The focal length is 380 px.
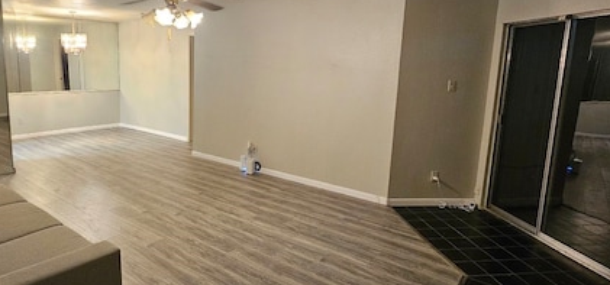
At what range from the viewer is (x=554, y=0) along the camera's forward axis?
348 centimetres

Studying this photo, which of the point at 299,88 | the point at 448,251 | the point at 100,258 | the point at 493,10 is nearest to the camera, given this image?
the point at 100,258

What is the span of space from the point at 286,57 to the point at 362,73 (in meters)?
1.12

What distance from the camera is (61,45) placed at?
7453 millimetres

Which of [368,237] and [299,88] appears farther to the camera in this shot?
[299,88]

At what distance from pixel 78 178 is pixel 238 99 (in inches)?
93.0

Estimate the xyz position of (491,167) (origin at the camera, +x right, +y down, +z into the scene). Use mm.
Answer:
(1988, 255, 4355)

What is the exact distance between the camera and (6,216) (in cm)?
242

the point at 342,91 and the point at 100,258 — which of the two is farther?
the point at 342,91

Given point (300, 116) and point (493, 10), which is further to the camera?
point (300, 116)

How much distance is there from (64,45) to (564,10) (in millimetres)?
7497

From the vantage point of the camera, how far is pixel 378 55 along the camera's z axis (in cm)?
422

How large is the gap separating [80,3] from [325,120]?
4.22 metres

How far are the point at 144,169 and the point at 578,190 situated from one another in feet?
16.2

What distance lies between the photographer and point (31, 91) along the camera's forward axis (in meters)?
7.00

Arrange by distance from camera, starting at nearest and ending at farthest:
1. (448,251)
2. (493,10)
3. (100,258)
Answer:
(100,258)
(448,251)
(493,10)

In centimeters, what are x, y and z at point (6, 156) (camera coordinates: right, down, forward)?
(-400, 19, 481)

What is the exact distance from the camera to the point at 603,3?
3.07m

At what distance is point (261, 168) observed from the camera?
17.7 feet

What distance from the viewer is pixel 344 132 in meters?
4.63

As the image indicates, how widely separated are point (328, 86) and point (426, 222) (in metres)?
1.87

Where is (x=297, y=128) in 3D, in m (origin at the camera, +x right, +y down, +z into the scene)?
(-0.11, -0.20, 5.00)

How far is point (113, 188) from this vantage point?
14.5 ft
